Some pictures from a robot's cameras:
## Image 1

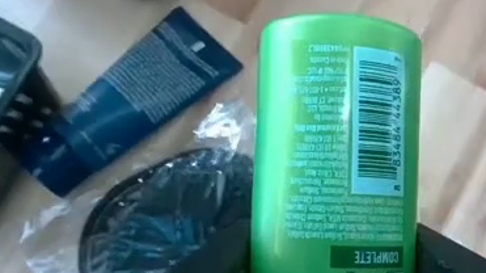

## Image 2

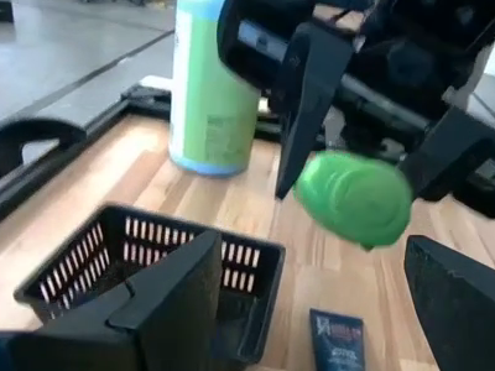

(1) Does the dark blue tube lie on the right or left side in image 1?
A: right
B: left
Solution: B
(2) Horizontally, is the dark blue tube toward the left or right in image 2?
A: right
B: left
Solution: A
